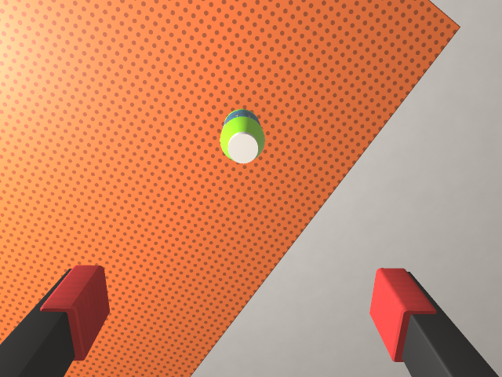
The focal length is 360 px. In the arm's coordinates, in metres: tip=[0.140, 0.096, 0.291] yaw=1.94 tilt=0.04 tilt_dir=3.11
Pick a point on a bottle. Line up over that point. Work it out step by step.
Bottle: at (242, 139)
Where the gripper would land: (239, 141)
Offset right in the image ~ 0.003 m
Offset up in the image ~ 0.003 m
Image right, in the arm's axes = (cos(yaw), sin(yaw)) = (cos(1.94), sin(1.94)) = (-0.361, 0.933)
Image up, in the arm's axes = (-sin(yaw), cos(yaw)) = (-0.933, -0.361)
Move = offset right * image right + offset up * image up = 0.003 * (-0.361, 0.933) + 0.003 * (-0.933, -0.361) = (-0.004, 0.002) m
New position = tip + move = (0.140, 0.096) + (-0.004, 0.002) = (0.136, 0.098) m
Length of the move = sqrt((-0.004)**2 + 0.002**2) = 0.004 m
Already lined up (within 0.02 m)? 0.004 < 0.02, so yes
